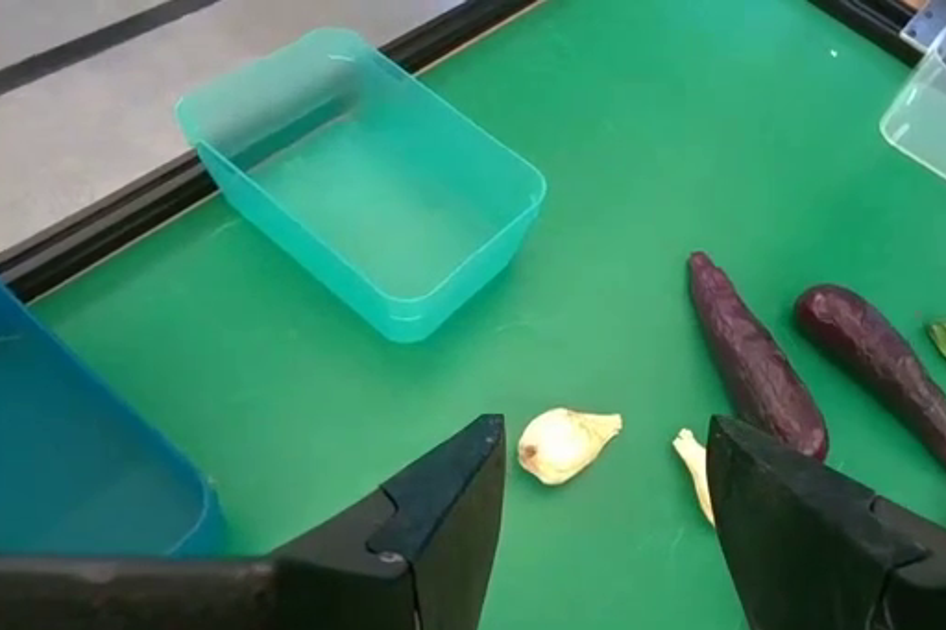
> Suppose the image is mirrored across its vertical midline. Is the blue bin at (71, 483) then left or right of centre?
right
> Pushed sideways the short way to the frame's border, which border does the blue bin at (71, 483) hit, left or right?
left
